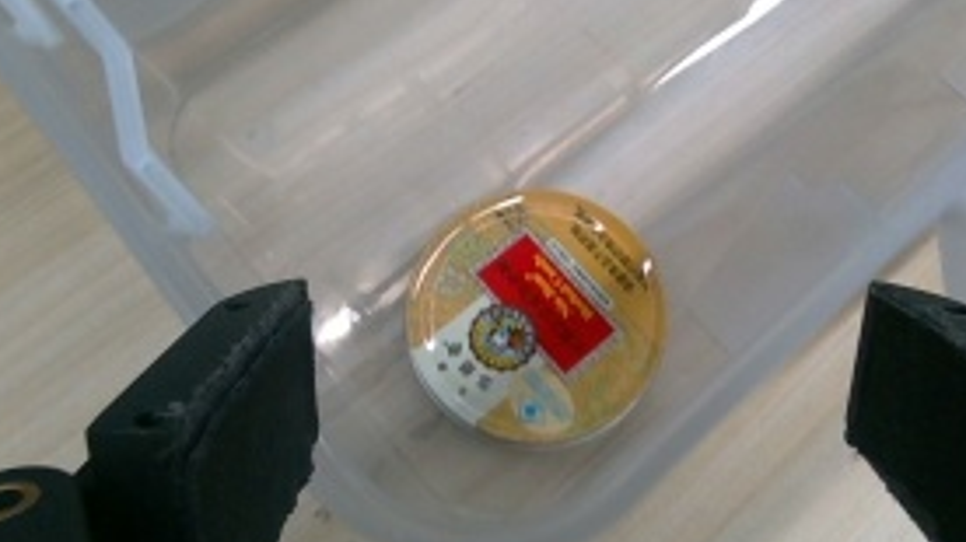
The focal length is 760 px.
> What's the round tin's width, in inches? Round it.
3 in
